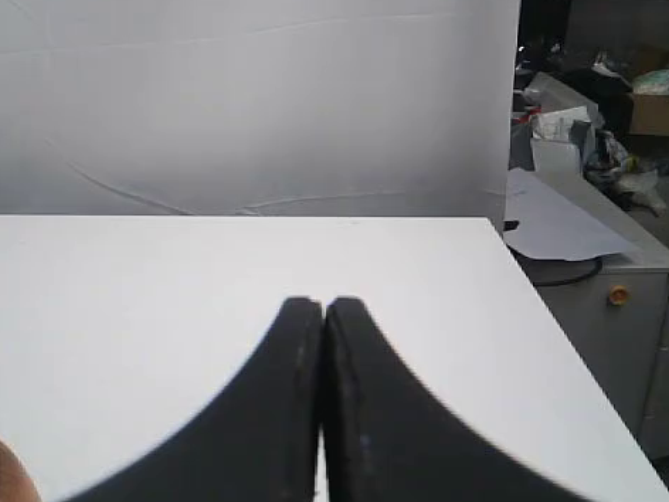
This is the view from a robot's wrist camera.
is there a grey cabinet here Yes
